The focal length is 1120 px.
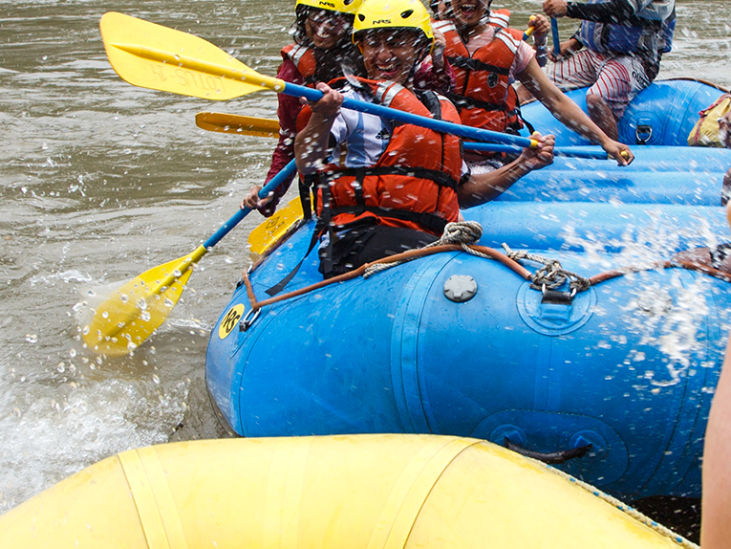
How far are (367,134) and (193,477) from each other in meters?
2.15

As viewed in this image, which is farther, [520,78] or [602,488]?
[520,78]

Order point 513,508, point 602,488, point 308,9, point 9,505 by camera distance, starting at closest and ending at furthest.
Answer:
point 513,508 → point 602,488 → point 9,505 → point 308,9

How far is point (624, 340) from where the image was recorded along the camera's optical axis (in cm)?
326

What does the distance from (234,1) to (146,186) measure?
8.58m

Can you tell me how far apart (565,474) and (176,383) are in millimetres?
2981

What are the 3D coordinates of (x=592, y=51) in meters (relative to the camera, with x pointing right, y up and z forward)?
(1.39, 1.36, 6.76)

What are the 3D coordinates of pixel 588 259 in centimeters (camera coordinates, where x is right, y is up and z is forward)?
(73, 5, 362)

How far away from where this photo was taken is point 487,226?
4.59 metres

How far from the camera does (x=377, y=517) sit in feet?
7.96

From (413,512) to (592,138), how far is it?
338 cm

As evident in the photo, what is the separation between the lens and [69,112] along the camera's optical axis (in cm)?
1042

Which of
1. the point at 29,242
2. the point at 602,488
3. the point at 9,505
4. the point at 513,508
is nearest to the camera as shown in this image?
the point at 513,508

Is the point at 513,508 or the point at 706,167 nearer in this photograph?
the point at 513,508

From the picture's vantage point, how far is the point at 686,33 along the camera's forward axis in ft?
44.5

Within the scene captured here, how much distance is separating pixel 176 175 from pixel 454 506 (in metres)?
6.52

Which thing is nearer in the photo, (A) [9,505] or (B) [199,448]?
(B) [199,448]

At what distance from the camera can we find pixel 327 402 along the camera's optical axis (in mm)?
3763

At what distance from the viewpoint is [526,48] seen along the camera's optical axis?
18.3ft

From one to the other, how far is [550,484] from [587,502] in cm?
9

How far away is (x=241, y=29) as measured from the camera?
13940 millimetres

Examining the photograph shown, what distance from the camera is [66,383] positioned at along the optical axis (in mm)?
5266

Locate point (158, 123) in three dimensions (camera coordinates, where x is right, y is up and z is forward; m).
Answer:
(-1.88, 1.37, 10.16)
